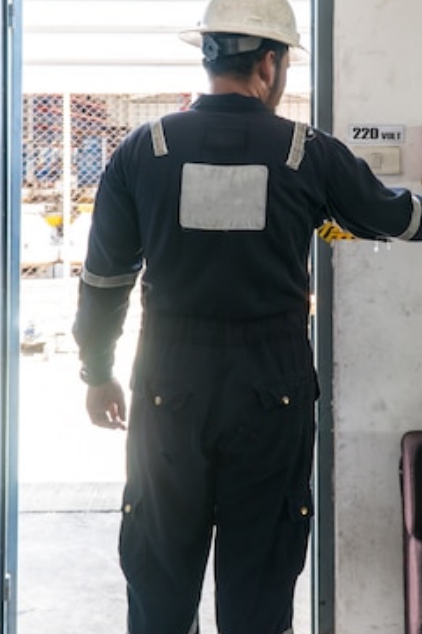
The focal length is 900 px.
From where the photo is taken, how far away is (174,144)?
74.3 inches

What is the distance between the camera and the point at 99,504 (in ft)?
14.9

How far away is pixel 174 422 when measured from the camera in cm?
190

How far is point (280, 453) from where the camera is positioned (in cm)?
190

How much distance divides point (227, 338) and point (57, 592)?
6.51 ft

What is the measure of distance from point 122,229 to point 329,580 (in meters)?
1.21

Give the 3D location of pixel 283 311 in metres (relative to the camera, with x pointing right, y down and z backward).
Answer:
(0.16, -0.01, -1.93)

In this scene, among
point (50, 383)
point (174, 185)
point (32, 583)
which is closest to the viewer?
point (174, 185)

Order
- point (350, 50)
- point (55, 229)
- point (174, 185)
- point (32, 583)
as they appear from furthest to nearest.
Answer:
point (55, 229) > point (32, 583) > point (350, 50) > point (174, 185)

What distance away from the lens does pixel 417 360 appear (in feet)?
8.17

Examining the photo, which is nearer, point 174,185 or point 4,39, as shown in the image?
point 174,185

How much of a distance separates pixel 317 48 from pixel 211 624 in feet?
6.77

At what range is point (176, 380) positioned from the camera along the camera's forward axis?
74.5 inches

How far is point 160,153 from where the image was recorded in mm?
1891

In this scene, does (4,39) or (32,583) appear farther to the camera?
(32,583)

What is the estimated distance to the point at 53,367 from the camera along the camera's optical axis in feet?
26.6

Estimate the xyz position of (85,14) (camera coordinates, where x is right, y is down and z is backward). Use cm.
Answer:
(-67, -162, -481)

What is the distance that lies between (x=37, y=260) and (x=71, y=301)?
505 millimetres

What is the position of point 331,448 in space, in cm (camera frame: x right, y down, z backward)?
(34, 37, -252)

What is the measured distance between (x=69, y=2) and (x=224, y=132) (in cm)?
313

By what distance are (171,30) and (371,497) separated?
334 centimetres

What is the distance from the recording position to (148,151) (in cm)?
191

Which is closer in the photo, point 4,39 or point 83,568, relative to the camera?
point 4,39
